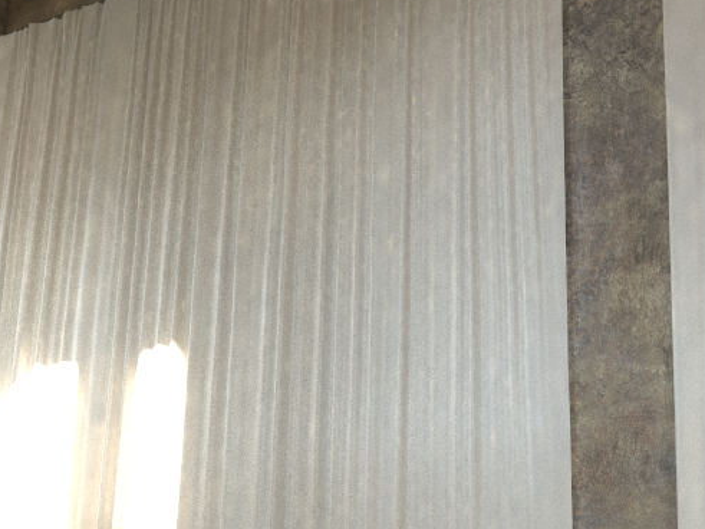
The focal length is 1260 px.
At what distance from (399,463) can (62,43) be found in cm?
715

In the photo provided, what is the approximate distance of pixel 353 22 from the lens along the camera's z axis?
12584 millimetres

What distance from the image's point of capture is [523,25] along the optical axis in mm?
11390

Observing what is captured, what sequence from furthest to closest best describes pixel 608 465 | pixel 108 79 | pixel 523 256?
pixel 108 79
pixel 523 256
pixel 608 465

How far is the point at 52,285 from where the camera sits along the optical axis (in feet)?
46.3

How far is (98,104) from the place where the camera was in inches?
571

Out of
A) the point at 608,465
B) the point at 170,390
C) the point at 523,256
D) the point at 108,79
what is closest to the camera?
the point at 608,465

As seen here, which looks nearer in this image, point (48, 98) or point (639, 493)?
point (639, 493)

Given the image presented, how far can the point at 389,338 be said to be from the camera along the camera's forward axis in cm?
1132

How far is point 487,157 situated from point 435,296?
1322mm

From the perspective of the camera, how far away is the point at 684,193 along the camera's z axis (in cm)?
996

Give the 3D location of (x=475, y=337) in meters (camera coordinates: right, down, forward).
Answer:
(1.06, 0.62, 10.74)

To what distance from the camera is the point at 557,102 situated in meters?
10.9

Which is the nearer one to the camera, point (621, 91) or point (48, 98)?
point (621, 91)

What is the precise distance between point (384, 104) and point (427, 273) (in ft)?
5.97

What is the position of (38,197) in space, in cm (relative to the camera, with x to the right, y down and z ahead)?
(-347, -73, 1459)

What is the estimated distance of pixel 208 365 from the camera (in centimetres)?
1246

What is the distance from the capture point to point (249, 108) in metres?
13.1

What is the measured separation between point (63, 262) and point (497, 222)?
5.40 metres

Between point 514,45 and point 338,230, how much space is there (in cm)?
237

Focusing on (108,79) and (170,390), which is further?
(108,79)

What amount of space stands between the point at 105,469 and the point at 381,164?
162 inches

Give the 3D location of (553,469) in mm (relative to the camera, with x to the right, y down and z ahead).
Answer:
(1615, 1647, 9987)
